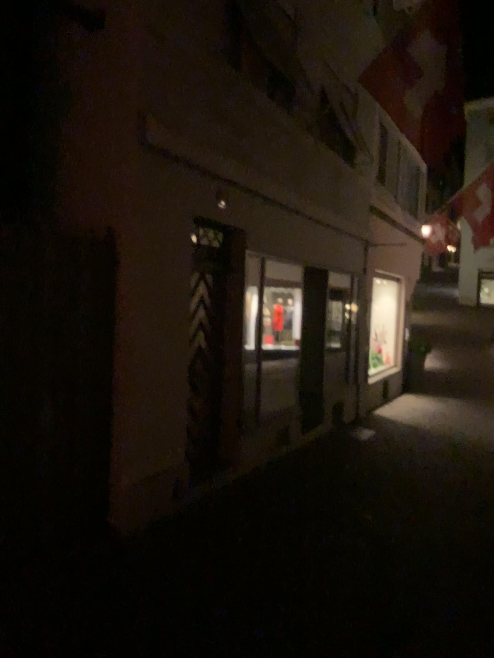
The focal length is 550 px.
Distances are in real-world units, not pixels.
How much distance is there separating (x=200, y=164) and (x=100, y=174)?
0.92 meters

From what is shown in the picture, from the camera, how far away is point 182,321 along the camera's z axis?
460cm

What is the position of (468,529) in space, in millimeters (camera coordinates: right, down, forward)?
(1828, 1710, 4555)

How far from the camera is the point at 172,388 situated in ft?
14.8

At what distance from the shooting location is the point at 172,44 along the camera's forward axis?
168 inches

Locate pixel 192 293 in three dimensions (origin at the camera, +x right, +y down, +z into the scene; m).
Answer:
(-0.45, -0.25, 4.73)

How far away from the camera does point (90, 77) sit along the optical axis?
13.2 ft

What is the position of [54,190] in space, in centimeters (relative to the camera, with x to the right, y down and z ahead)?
(-144, -99, 416)

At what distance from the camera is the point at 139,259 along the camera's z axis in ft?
13.0

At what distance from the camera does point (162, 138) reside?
4.12 meters

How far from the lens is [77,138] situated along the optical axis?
4.07 meters

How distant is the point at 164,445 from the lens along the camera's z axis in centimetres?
445

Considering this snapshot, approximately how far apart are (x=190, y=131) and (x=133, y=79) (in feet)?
2.27

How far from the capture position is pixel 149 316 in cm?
413
